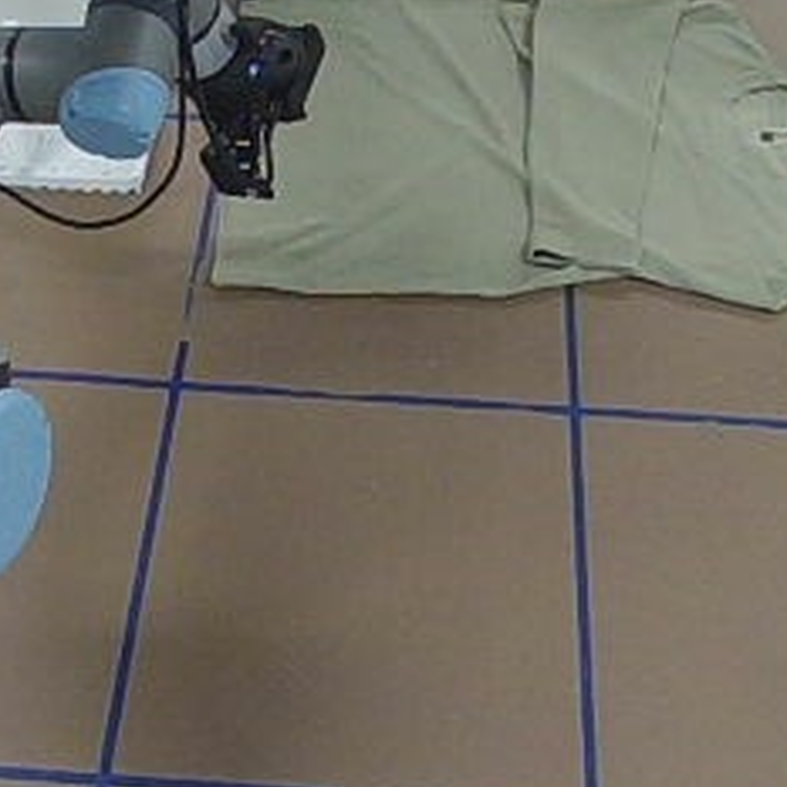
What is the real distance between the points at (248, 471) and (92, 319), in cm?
25.3
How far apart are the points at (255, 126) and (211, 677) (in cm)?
49.6
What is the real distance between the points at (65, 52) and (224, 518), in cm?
44.0
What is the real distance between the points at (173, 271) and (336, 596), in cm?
42.7
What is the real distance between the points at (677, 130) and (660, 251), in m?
0.216
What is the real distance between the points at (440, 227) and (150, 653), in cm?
57.8
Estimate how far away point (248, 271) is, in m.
1.328
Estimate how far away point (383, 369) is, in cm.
126.4
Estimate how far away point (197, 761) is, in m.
1.030
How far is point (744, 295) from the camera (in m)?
1.307
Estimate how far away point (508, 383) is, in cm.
125.9
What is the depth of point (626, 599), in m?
1.117
